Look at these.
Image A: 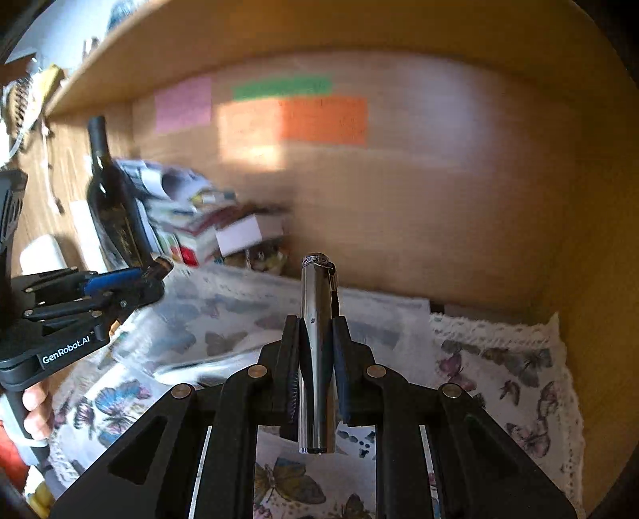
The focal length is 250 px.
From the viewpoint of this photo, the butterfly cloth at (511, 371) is 206 millimeters away.
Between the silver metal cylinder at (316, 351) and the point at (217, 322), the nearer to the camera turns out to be the silver metal cylinder at (316, 351).
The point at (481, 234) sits 275 millimeters from the camera.
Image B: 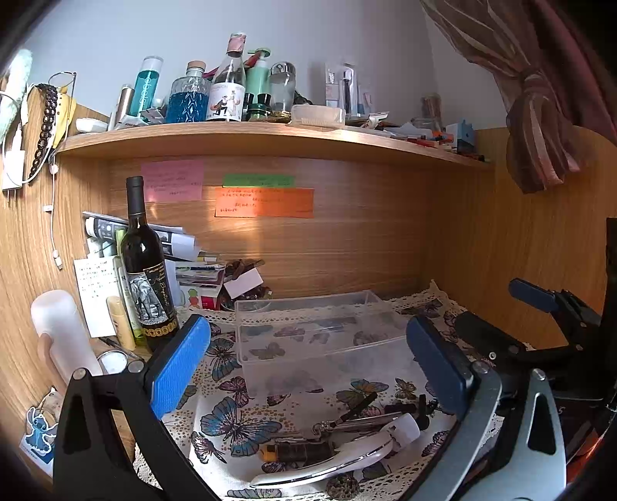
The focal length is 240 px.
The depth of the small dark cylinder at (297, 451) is 183 millimeters.
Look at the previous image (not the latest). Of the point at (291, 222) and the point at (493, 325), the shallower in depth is the point at (493, 325).
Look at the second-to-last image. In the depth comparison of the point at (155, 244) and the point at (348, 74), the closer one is the point at (348, 74).
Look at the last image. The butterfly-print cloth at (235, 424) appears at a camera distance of 218 millimeters.
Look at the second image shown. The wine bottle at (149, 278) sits 278 millimeters from the camera.
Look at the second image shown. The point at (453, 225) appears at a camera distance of 475 millimeters.
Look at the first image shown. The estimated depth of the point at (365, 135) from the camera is 268 millimeters.
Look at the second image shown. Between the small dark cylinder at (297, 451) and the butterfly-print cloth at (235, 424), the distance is 83 millimeters.
